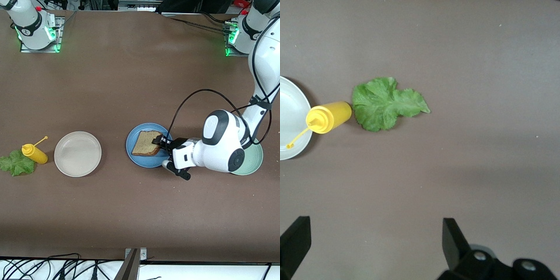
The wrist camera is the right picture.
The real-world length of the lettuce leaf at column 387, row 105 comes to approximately 14 cm.
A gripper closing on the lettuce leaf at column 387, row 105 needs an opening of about 10 cm.
